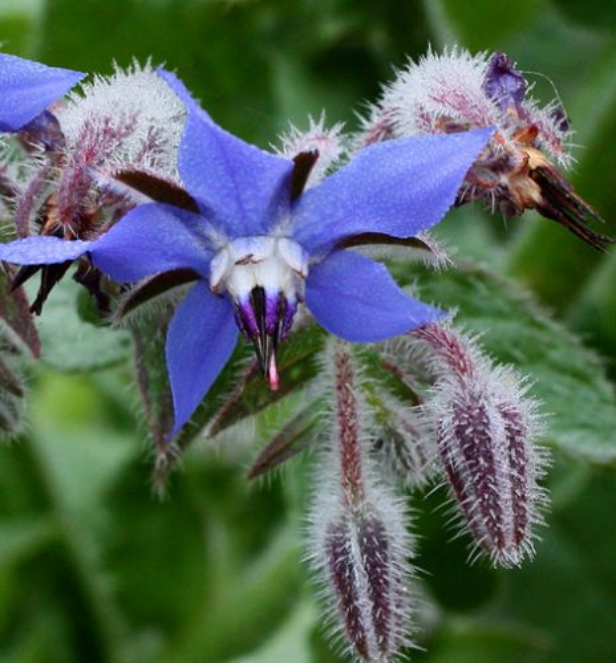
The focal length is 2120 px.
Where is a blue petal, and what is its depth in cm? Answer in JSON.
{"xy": [386, 190], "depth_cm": 11.2}
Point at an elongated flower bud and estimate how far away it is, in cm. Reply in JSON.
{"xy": [360, 529], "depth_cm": 12.0}
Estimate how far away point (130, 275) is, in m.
0.113
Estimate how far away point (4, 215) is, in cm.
12.2
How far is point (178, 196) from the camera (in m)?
0.113
